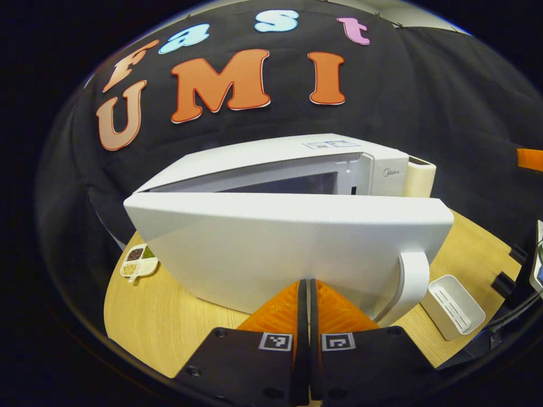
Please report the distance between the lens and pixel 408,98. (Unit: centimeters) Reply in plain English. Approximately 53.0cm.
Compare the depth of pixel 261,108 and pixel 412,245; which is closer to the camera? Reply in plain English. That's pixel 412,245.
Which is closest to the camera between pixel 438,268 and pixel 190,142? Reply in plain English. It looks like pixel 438,268 is nearer.
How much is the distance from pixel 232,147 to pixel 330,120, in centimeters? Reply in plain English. Looks like 47.8cm.
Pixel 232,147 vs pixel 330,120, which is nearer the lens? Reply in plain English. pixel 232,147
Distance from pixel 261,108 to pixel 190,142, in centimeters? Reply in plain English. I get 29.5cm.
